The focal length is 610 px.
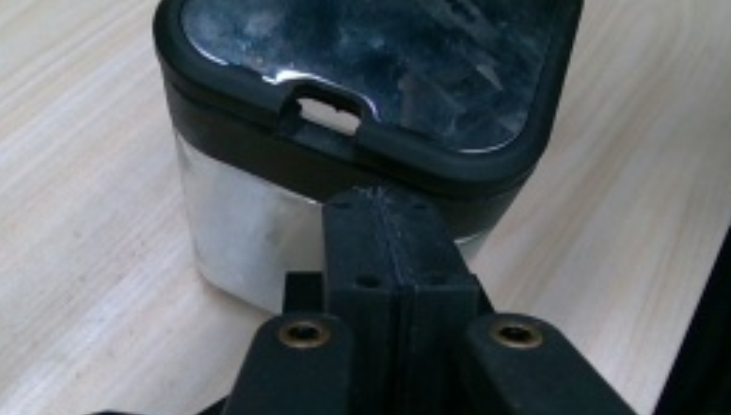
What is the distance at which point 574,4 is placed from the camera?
0.419 feet

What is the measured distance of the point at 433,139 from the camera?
4.01 inches

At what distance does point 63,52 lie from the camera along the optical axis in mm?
215

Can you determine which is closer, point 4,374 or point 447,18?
point 447,18

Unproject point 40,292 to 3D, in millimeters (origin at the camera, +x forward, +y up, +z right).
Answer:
(166, -24, -92)

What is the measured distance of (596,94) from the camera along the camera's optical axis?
249 millimetres

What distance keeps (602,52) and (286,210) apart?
20.4 cm

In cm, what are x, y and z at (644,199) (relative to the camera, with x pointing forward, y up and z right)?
(22.3, 0.3, 9.9)

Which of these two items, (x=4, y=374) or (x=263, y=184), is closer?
(x=263, y=184)

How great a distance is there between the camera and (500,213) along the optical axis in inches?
3.86

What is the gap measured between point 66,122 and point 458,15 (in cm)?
14.1

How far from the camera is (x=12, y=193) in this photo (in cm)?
18.1

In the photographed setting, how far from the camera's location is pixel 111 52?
0.219m

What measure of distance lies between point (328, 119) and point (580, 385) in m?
0.059

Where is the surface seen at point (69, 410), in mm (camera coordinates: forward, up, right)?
(150, -52, -76)

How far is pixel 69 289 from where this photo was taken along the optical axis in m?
0.168

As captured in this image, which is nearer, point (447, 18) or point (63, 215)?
point (447, 18)

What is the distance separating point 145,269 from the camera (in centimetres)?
17.5

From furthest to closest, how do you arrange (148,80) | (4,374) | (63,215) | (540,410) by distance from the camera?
(148,80) → (63,215) → (4,374) → (540,410)

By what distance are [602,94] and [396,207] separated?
0.185 m

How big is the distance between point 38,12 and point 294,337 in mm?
206

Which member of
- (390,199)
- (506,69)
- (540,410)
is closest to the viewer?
(540,410)
